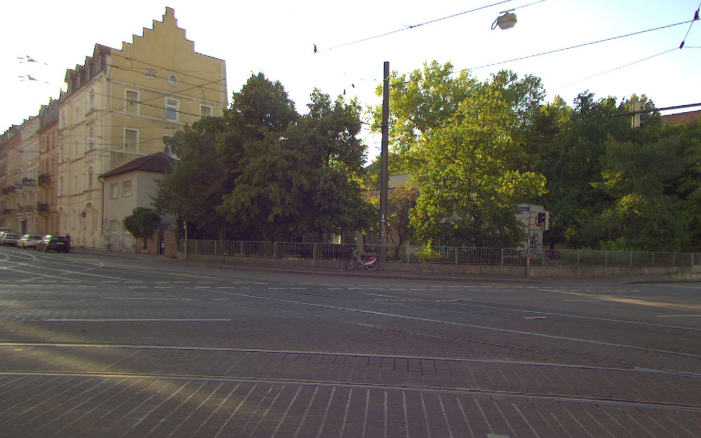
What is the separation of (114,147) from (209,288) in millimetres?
39195

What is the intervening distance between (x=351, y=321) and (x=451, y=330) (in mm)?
1793

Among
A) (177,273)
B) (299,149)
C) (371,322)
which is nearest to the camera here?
(371,322)

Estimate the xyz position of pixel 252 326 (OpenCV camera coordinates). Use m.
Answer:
(-1.62, 1.71, 8.28)

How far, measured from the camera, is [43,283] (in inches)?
518

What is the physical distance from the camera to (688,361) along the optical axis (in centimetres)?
667

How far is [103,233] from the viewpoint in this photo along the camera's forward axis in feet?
146

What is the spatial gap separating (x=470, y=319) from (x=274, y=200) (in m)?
17.8

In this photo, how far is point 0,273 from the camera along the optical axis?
618 inches

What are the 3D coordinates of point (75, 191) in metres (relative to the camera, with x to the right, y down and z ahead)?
(-28.84, -2.77, 53.09)

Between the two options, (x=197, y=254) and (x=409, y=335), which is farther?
(x=197, y=254)

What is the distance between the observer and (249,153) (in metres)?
26.1

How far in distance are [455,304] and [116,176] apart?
127 feet

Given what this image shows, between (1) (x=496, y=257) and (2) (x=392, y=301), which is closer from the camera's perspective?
(2) (x=392, y=301)

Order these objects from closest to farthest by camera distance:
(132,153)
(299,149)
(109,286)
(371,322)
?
(371,322) < (109,286) < (299,149) < (132,153)

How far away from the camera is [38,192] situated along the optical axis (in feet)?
220

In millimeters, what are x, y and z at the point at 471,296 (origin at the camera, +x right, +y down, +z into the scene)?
(3306, 2045, 13742)

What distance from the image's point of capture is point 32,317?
837 cm

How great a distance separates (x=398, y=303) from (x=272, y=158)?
17650 millimetres

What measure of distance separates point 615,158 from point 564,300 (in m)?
25.6

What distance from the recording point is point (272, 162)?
91.1 feet

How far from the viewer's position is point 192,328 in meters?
7.84

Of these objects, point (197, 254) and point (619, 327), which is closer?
point (619, 327)
